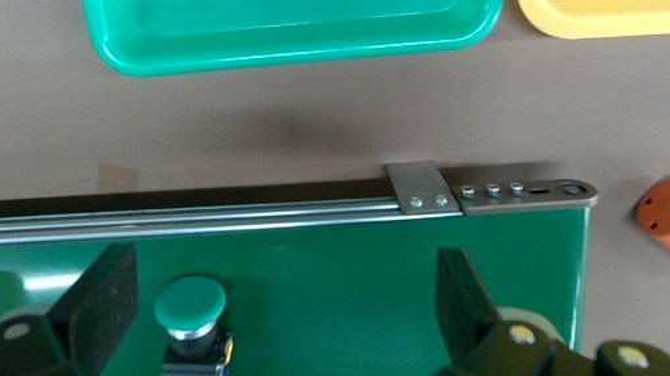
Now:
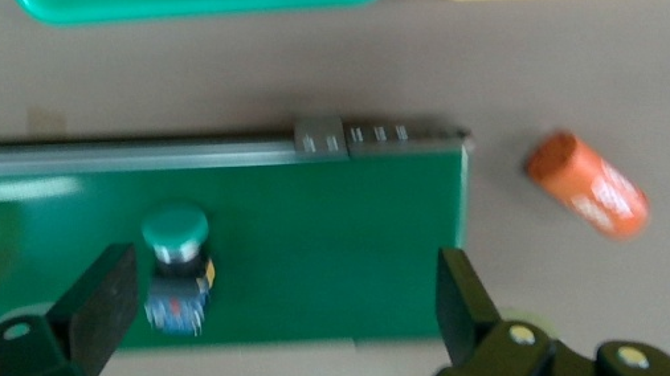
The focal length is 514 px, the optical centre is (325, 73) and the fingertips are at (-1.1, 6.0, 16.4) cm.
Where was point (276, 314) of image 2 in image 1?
out of view
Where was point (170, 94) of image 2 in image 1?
[254, 147]
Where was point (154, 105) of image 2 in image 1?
[236, 158]
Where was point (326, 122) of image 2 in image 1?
[426, 176]
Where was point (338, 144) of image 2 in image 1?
[448, 202]
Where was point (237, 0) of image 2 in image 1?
[333, 47]
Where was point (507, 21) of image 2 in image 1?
[617, 61]
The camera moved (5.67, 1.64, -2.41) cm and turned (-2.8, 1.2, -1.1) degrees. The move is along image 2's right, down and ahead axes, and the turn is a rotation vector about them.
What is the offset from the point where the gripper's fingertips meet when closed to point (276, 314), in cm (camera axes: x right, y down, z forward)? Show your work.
Match in image 1: out of view, so can't triangulate
Depth ≈ 35.9 cm
Right of the camera ≈ -3.4 cm
Down from the camera ≈ 17.0 cm
Offset = (right, down, depth) - fingertips = (-3.4, 17.0, 35.9) - (-1.1, 6.0, 16.4) = (-2.3, 11.0, 19.5) cm
Between the fingers? no
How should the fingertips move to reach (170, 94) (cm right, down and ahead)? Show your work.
Match in image 1: (254, 147)
Lens distortion: small
Without the rotation = (254, 147) rotated by (2.8, -1.2, 1.1) degrees = (242, 120)
Shift in x = 242 - 170 = 72 px
Pixels from centre = 242 - 325 = -83 px
Depth = (focal length × move right - pixels from centre × move ahead) / shift = (514 × 5.67 - (-83) × (-2.41)) / 72 = (2914.38 - 200.03) / 72 = 2714.35 / 72 = 37.7 cm
Right of the camera = (x - centre x) × depth / focal length = (170 - 325) × 37.7 / 514 = -11.4 cm
Down from the camera = (y - centre y) × depth / focal length = (94 - 73) × 37.7 / 514 = 1.5 cm
Offset = (right, down, depth) - fingertips = (-11.4, 1.5, 37.7) - (-1.1, 6.0, 16.4) = (-10.3, -4.5, 21.3) cm
Between the fingers? no
